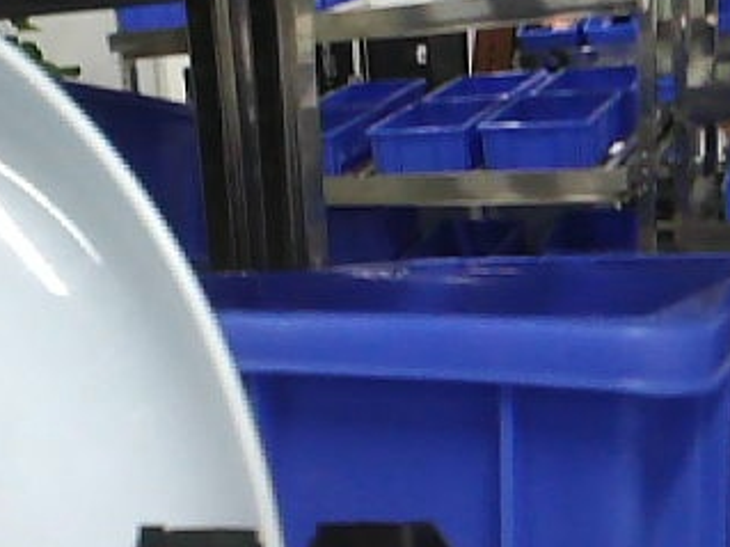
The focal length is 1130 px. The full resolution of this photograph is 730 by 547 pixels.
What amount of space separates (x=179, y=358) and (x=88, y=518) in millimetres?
25

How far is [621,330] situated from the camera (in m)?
0.260

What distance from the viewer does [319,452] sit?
29.5 centimetres

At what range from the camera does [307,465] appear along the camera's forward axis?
29.7 centimetres

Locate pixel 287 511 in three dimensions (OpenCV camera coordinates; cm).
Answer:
(-2.1, 6.6, 30.7)

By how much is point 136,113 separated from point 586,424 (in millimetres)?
865

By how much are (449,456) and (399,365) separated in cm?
2.8

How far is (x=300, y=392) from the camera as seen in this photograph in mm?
292

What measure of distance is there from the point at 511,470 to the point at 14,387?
0.493 ft

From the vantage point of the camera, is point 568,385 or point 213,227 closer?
point 568,385

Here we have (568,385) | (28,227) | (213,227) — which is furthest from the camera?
(213,227)

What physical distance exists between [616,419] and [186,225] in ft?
2.956

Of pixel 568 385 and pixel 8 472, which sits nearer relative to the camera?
pixel 8 472

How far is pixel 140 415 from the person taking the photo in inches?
5.79

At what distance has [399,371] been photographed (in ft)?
0.895

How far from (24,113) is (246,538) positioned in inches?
2.39

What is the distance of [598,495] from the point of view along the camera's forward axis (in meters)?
0.271

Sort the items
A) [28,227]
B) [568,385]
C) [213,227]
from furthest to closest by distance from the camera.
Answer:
[213,227] → [568,385] → [28,227]

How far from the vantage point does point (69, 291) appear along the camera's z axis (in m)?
0.149

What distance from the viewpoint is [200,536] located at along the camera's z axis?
0.113m

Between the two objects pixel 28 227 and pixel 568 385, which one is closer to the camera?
pixel 28 227

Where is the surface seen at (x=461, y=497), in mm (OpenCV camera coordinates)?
(24, 56, 281)

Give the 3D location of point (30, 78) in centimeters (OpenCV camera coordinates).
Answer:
(-3.9, -2.3, 12.9)
